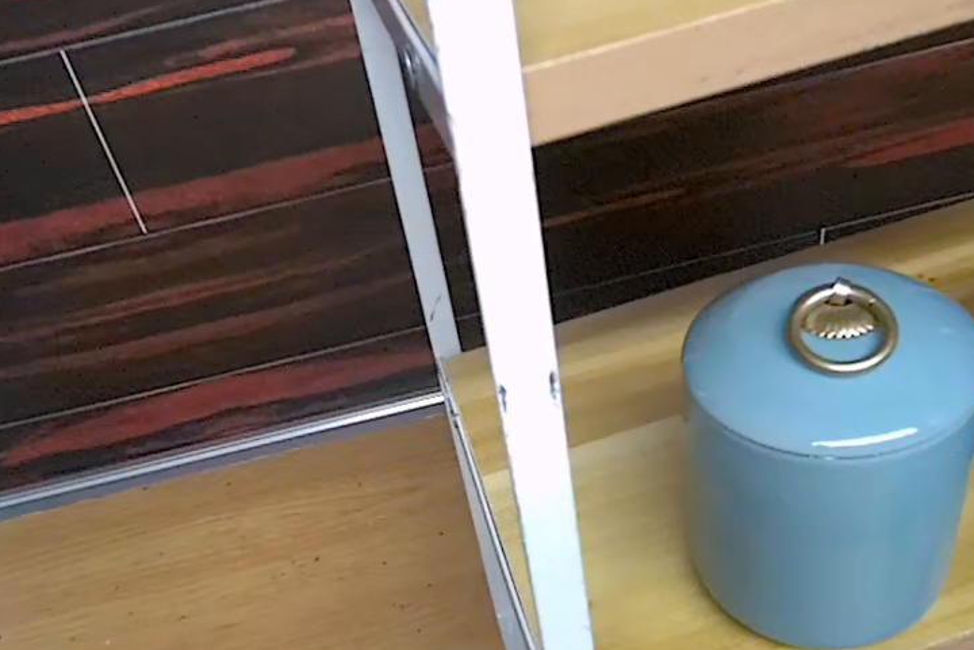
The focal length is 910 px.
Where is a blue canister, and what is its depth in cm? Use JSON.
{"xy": [829, 363], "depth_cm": 21.2}
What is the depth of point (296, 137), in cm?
54.1
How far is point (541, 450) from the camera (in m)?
0.174
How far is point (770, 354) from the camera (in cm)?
22.0
